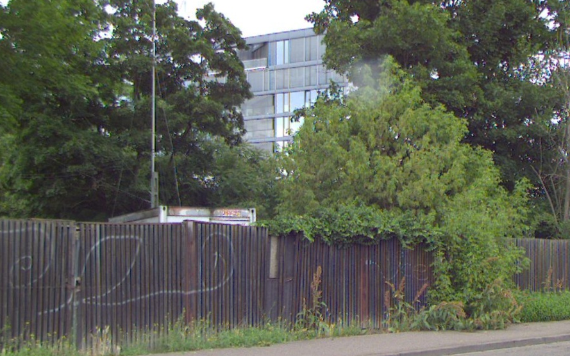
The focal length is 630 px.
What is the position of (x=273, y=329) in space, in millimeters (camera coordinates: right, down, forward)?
(-207, 2613, 11136)

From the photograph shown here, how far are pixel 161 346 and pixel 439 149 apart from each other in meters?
10.1

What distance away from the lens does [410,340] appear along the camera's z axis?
10468mm

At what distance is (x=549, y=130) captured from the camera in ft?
65.8

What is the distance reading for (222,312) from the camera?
36.2 ft

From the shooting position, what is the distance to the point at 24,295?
30.0 ft

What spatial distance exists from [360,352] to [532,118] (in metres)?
12.6

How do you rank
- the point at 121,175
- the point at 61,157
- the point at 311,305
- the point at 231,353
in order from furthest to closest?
the point at 61,157, the point at 121,175, the point at 311,305, the point at 231,353

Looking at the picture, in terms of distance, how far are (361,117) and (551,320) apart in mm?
6575

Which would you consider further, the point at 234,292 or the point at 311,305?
the point at 311,305

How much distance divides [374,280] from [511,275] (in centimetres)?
485

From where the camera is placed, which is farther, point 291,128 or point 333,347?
point 291,128

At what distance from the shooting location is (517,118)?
2451 centimetres

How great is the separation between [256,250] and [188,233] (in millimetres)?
1356

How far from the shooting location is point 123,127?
28.2 meters

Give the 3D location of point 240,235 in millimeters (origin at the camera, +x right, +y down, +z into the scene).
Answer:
(-804, 1007, 11381)

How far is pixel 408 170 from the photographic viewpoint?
16.3 metres

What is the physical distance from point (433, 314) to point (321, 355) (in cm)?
481

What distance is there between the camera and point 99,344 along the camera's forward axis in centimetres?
958

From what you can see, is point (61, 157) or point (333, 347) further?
point (61, 157)

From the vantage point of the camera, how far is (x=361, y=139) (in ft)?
52.8

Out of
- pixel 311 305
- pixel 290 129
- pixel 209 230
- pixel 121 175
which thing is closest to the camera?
pixel 209 230

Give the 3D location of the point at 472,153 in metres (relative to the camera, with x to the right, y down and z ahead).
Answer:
(5.25, -0.63, 17.69)
